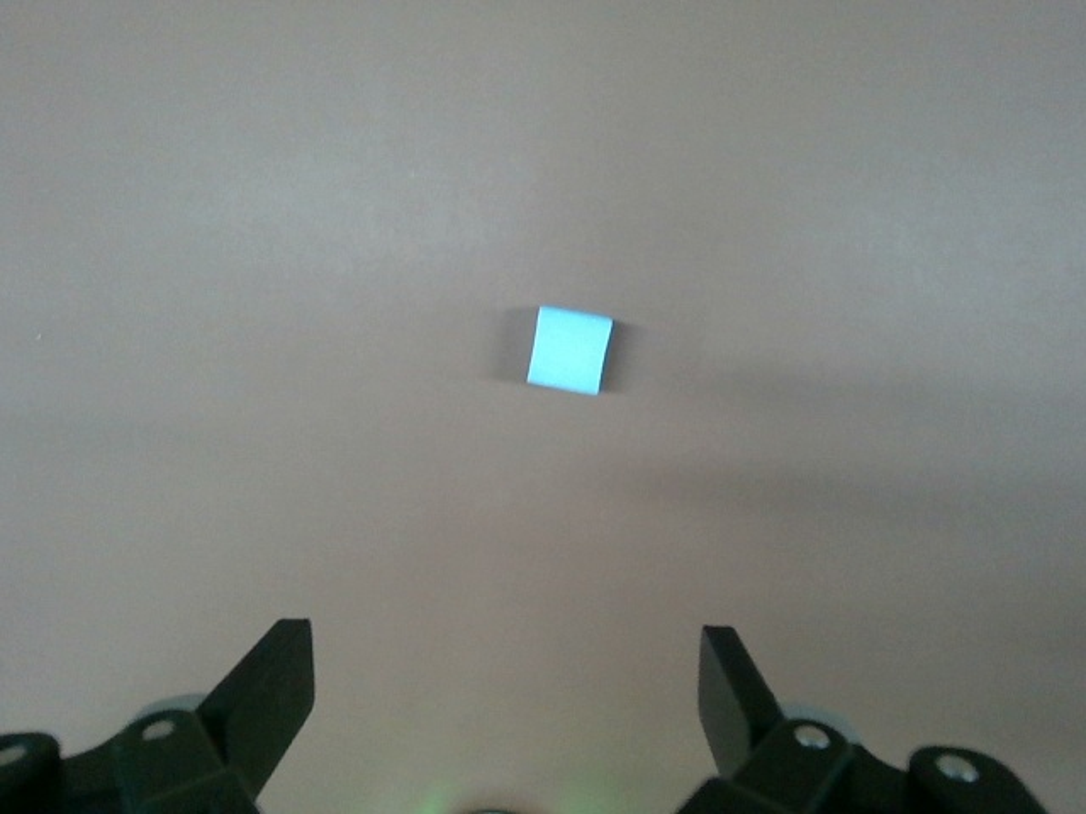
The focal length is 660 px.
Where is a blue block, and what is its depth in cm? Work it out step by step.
Location: (570, 338)
Opposite edges: (563, 388), (576, 313)
Apparent span = √((576 − 563)² + (388 − 313)²) = 76 px
Real span ≈ 6.1 cm
Distance from the camera = focal length × real span ÷ apparent span = 660 × 6.1 ÷ 76 = 53.0 cm
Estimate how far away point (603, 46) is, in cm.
54.1
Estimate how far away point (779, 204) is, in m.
0.56
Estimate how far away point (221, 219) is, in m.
0.58
